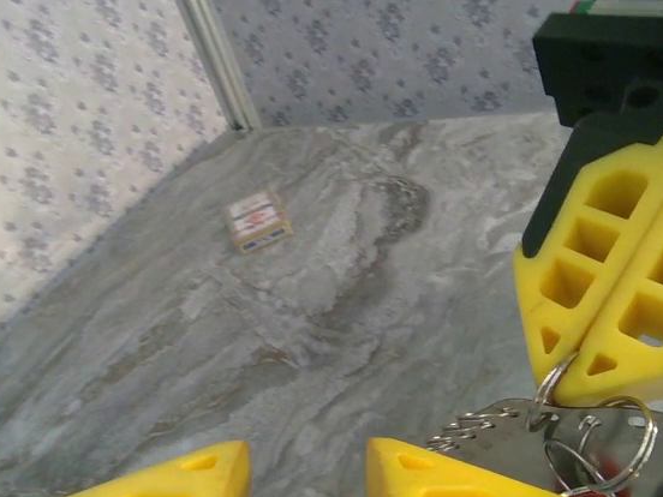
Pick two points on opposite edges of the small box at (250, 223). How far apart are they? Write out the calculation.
Physical span: about 6.1 cm
Opposite edges: (231, 232), (283, 210)
Span in pixels = sqrt((283 - 231)^2 + (232 - 210)^2) = 56 px
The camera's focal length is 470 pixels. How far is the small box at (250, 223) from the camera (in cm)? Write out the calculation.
Distance from the camera = focal length * physical span / span in pixels = 470 * 6.1 / 56 = 51.2 cm
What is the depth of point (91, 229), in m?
0.65
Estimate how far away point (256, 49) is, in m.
0.76
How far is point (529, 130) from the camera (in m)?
0.51
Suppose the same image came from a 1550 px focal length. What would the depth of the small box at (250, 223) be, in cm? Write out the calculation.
Distance from the camera = focal length * physical span / span in pixels = 1550 * 6.1 / 56 = 168.8 cm
